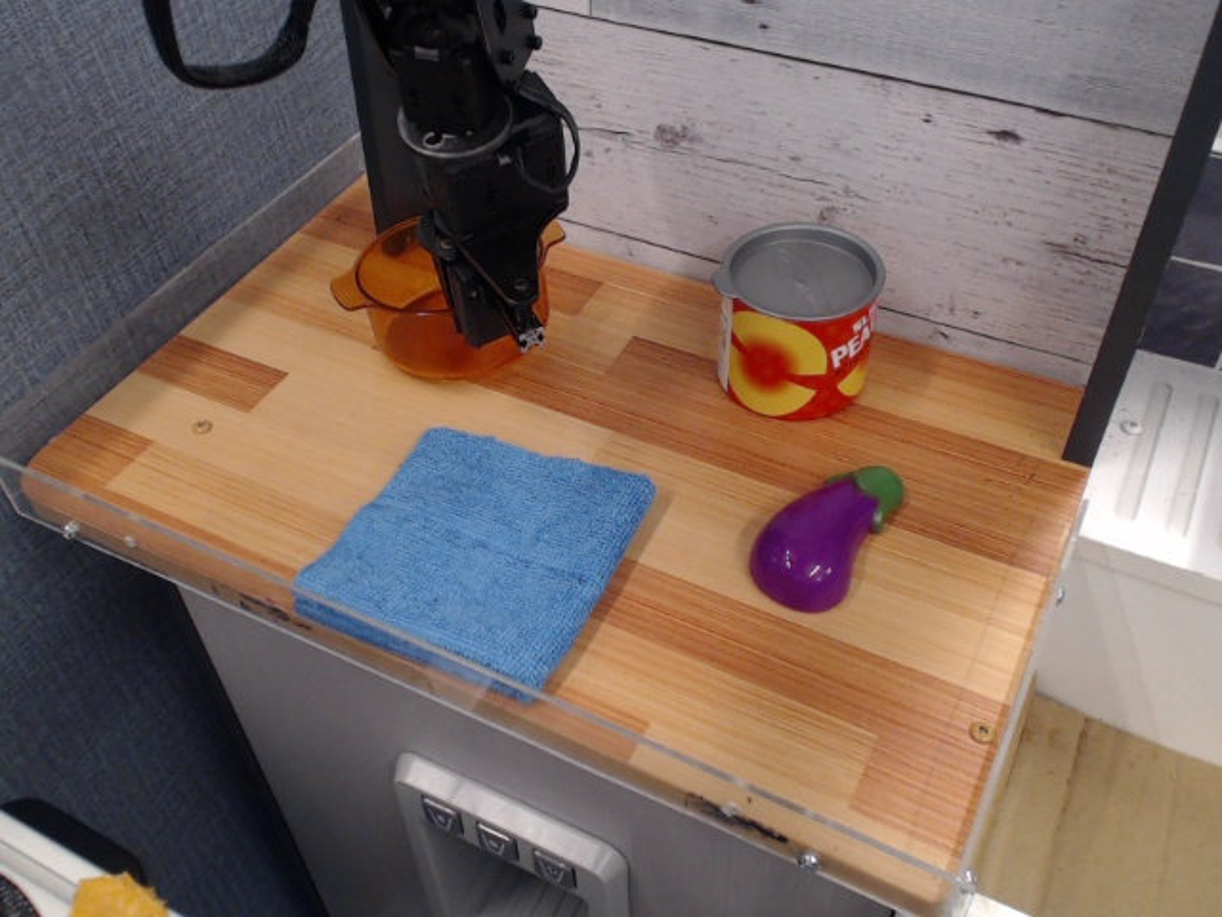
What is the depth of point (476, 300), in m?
0.447
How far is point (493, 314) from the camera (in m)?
0.471
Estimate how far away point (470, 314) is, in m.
0.453
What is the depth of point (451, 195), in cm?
41.5
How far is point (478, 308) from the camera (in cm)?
45.1
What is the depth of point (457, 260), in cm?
47.3
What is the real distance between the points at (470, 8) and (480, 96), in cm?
2.8
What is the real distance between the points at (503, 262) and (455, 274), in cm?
2.9
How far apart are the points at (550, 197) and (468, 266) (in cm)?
4.1
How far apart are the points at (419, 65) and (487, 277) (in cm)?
8.7
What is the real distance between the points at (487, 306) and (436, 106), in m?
0.087
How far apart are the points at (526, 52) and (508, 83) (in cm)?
1.8
